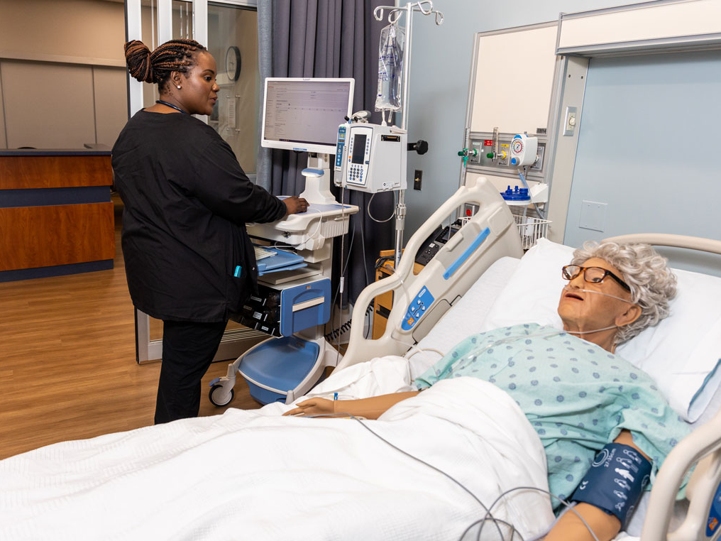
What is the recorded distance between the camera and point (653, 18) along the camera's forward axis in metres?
1.81

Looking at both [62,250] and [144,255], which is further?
[62,250]

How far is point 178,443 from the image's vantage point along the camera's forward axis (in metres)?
1.13

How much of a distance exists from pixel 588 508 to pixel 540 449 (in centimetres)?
14

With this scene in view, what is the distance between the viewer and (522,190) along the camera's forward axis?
2250 millimetres

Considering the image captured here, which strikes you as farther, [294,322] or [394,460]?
[294,322]

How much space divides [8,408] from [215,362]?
0.97m

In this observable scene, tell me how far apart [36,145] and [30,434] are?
5578mm

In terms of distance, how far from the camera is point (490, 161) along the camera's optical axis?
8.33 ft

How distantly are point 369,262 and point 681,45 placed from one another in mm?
1826

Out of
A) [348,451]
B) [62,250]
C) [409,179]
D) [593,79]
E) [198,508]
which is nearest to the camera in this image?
[198,508]

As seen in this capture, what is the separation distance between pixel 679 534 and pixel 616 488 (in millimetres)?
146

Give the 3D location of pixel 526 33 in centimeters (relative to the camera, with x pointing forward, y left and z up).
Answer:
(232, -68, 97)

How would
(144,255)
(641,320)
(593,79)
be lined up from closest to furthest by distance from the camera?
(641,320) < (144,255) < (593,79)

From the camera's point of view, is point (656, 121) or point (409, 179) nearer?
point (656, 121)

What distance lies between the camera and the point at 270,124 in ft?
8.85

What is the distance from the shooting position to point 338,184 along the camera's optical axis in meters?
2.36

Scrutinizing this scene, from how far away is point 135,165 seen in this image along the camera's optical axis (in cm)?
175

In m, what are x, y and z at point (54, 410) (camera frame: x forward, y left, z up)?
(2.39, 1.32, -0.60)

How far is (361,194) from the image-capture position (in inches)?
120

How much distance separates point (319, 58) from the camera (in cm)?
284

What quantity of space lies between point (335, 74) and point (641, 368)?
2.10 metres

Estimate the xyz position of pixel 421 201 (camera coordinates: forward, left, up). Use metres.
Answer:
(3.21, -0.35, 0.39)
